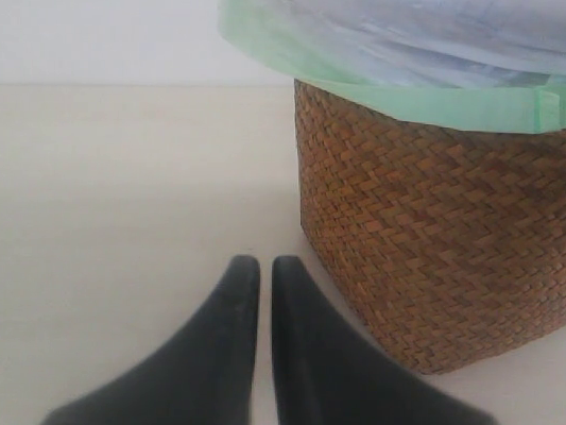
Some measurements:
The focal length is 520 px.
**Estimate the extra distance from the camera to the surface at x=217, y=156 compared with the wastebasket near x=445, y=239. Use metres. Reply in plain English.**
The gap is 0.262 m.

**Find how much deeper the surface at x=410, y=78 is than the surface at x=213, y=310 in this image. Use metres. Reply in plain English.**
The surface at x=410, y=78 sits 0.112 m further back.

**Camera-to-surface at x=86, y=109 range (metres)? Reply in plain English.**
About 0.596 m.

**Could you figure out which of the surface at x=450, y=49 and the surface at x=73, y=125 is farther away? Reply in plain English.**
The more distant is the surface at x=73, y=125.

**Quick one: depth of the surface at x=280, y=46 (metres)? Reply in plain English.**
0.248 m, roughly.

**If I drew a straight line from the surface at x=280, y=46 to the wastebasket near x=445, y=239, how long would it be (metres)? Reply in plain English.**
Roughly 0.123 m.

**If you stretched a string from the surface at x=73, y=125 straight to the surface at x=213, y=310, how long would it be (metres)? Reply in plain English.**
About 0.527 m, straight-line.

